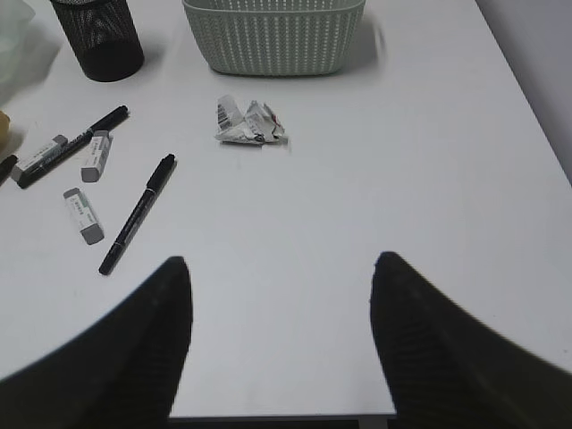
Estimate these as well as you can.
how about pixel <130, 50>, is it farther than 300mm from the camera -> yes
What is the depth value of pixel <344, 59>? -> around 502mm
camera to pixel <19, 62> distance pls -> around 532mm
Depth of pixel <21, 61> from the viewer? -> around 543mm
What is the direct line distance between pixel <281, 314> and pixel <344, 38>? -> around 300mm
